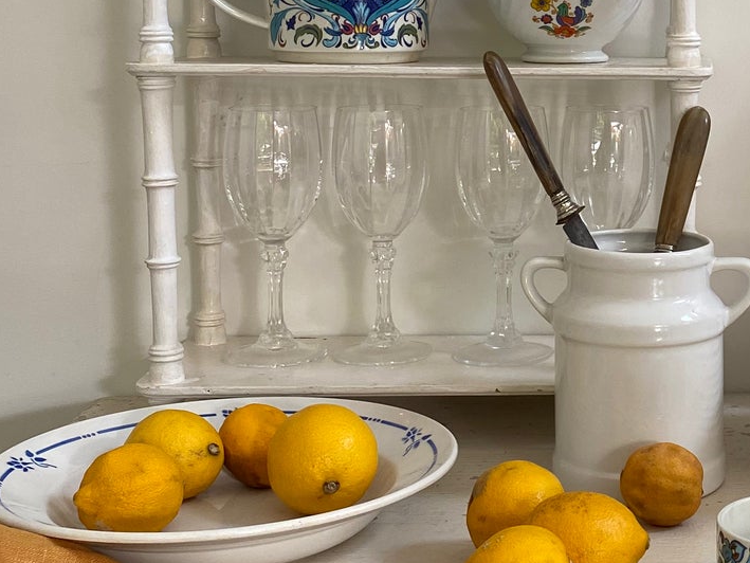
depth at the shallow white serving bowl @ (223, 506):
117 cm.
the spot at pixel (125, 543) or the spot at pixel (102, 385) in front:
The spot at pixel (125, 543).
distance from camera to the white ceramic crock @ (637, 351):
116 cm.
the shallow white serving bowl @ (223, 506)–the spot at pixel (102, 385) distance:
28 cm.
sensor-to-spot at pixel (63, 230) distance:
140 cm.
the spot at pixel (15, 148) observed depth:
139 cm.
the white ceramic crock @ (637, 351) to the spot at pixel (125, 543) straight line:
32 cm.
